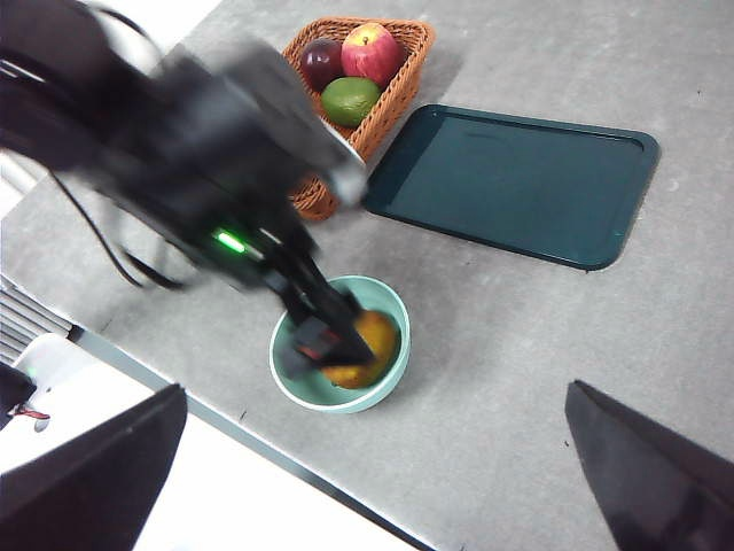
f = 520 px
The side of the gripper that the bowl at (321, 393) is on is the left.
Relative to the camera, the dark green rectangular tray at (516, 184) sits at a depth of 0.516 m.
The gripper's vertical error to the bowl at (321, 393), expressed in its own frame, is 0.175 m down.
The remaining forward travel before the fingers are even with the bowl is 0.260 m.
